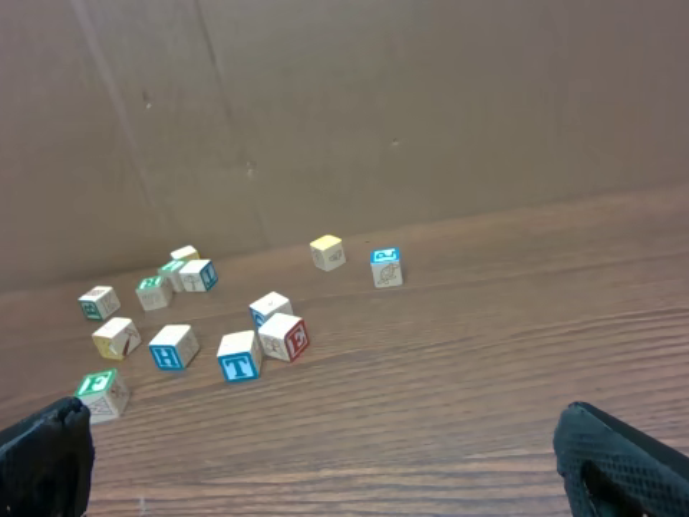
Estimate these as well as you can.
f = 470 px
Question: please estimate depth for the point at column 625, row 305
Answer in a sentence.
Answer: The point at column 625, row 305 lies at roughly 39.5 cm from the camera.

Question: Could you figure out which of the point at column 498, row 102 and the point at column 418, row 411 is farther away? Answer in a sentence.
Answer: Of the point at column 498, row 102 and the point at column 418, row 411, the more remote from the camera is the point at column 498, row 102.

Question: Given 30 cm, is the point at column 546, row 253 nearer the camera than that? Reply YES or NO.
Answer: NO.

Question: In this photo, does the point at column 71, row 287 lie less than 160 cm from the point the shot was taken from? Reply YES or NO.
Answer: YES.

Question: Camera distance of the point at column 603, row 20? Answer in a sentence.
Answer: In camera coordinates, the point at column 603, row 20 has a depth of 51.2 cm.

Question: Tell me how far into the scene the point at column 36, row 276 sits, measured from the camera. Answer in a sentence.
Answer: The point at column 36, row 276 has a depth from the camera of 71.1 cm.

